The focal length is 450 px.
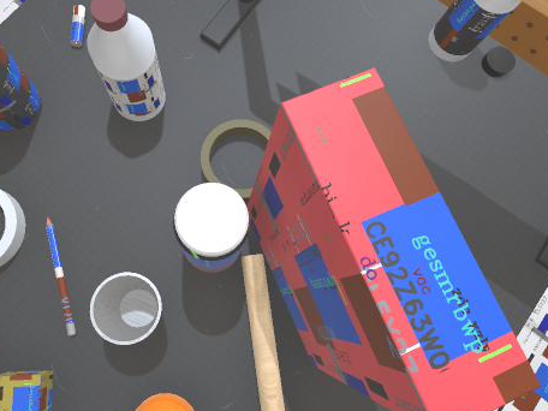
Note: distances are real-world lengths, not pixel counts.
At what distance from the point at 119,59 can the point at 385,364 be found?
1.136ft

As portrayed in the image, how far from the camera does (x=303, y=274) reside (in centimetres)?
37.1

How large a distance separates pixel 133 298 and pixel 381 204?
1.108 ft

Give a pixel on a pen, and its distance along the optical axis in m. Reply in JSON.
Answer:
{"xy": [60, 279], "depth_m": 0.479}

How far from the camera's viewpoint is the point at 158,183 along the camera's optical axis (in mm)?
526

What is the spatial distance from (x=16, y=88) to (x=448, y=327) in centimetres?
46.5

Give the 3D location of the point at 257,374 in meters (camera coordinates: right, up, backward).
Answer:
(-0.018, -0.179, -0.476)

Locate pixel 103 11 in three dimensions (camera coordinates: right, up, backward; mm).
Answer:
(-147, 168, -381)

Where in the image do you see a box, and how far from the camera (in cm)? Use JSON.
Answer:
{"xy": [380, 262], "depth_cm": 24.2}

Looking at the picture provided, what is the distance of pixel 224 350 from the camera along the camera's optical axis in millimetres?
494

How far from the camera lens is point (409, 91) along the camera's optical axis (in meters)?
0.596

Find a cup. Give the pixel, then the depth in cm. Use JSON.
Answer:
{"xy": [125, 308], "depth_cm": 48.5}

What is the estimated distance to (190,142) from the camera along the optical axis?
542 millimetres

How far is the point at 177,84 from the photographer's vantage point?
55.7 cm

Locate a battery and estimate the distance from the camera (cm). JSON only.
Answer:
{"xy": [77, 25], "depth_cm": 54.2}

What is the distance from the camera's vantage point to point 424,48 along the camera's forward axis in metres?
0.613

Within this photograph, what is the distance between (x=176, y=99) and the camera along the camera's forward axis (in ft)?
1.812
